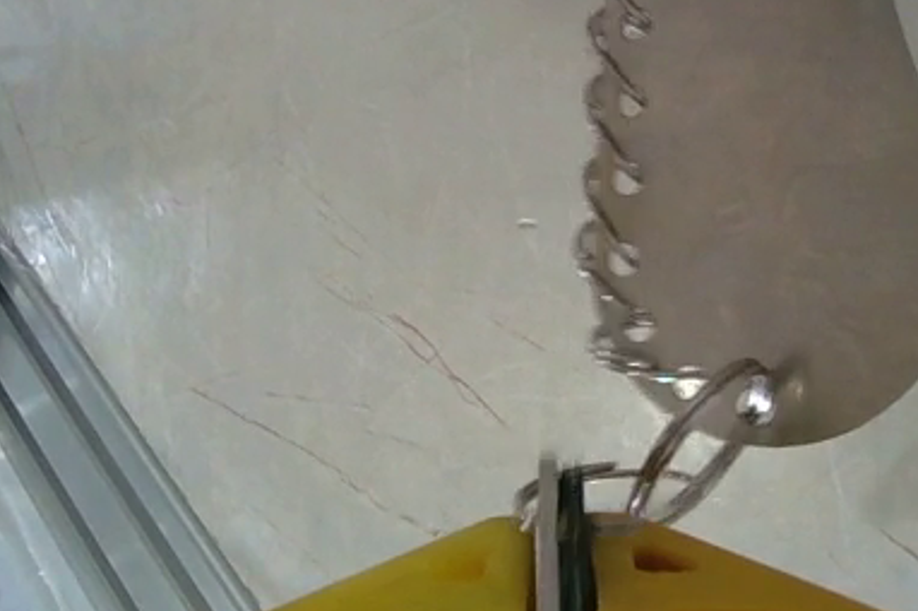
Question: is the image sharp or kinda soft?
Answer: It's a bit soft and blurry, without much fine detail.

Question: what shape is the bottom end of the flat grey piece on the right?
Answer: Its bottom end is rounded.

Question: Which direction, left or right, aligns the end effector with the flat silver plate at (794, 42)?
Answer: right

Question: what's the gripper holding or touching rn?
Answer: a metal ring

